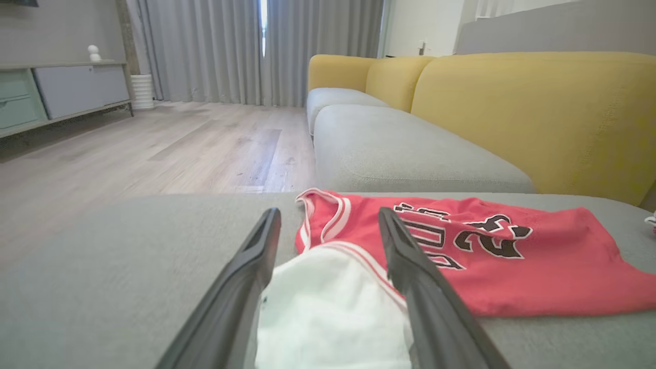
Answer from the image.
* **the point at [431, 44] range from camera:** 1.9 m
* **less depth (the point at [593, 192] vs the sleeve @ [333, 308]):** the sleeve @ [333, 308]
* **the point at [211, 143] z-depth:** 1.8 m
